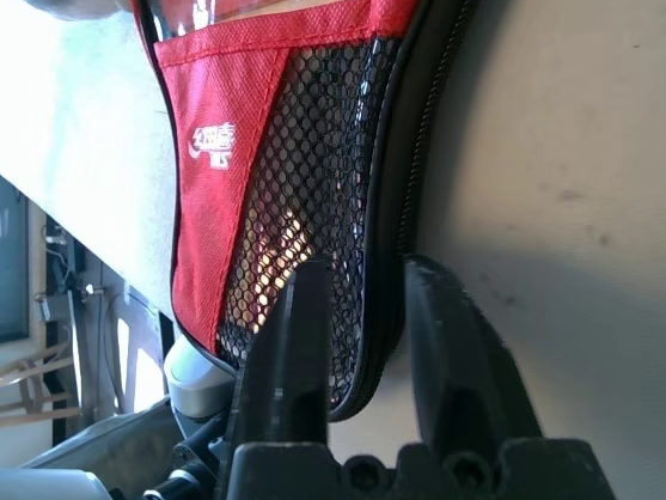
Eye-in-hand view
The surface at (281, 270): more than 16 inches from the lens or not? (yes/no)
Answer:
No
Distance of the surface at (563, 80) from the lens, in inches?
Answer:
5.1 inches
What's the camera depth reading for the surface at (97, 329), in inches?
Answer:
59.7 inches
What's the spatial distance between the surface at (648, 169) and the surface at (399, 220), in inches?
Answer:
2.5 inches
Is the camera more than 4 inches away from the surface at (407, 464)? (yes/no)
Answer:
No
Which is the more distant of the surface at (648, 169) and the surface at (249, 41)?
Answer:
The surface at (249, 41)
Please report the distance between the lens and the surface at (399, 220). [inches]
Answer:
5.3 inches
